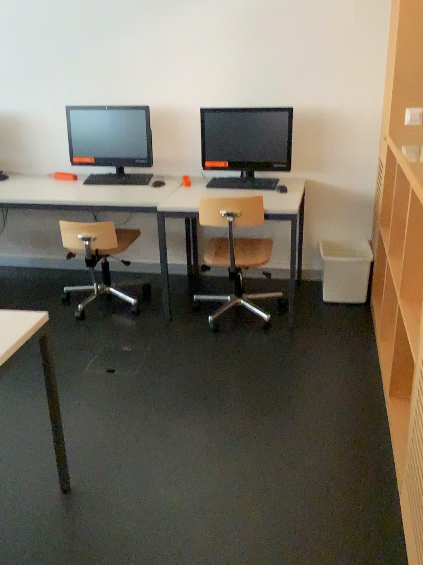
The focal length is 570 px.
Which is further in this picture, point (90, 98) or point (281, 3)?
point (90, 98)

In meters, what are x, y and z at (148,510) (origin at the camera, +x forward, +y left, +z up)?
(2.05, 0.23, -0.82)

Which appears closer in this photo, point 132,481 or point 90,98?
point 132,481

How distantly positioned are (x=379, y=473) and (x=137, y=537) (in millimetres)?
950

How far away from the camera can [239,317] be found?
11.3ft

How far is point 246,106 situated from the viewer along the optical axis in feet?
12.1

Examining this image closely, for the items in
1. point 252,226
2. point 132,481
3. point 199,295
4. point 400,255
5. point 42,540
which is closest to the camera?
point 42,540

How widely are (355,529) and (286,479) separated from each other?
0.33 meters

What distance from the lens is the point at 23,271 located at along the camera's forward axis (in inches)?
168

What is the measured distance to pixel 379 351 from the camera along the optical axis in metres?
2.92

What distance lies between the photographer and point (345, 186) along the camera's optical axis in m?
3.76

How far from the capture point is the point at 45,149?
4.07 meters

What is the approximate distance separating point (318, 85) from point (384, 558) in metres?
2.76

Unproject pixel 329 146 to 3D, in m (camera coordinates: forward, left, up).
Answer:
(3.70, -0.77, 0.89)

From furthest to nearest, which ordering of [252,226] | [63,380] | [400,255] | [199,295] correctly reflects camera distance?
[199,295]
[252,226]
[63,380]
[400,255]

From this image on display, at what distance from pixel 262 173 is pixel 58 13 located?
1718mm

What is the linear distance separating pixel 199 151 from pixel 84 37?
1.07m

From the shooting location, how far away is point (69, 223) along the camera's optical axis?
375cm

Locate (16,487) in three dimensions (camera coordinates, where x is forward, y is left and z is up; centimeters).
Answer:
(219, 75, -78)

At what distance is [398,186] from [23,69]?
265cm

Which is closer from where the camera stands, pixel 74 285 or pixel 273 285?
pixel 273 285

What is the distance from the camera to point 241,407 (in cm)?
263

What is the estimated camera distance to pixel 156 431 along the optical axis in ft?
8.16
